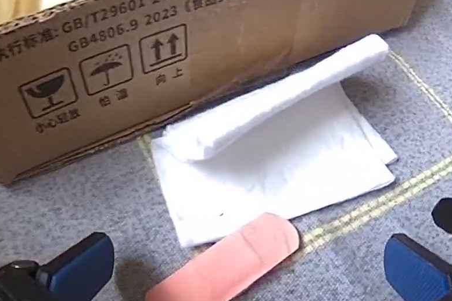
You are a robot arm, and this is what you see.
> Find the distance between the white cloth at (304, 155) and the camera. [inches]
7.4 inches
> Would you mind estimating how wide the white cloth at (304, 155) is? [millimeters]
53 millimeters
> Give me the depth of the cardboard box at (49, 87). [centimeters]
14.6 centimeters
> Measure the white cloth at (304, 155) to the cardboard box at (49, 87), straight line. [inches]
4.3 inches
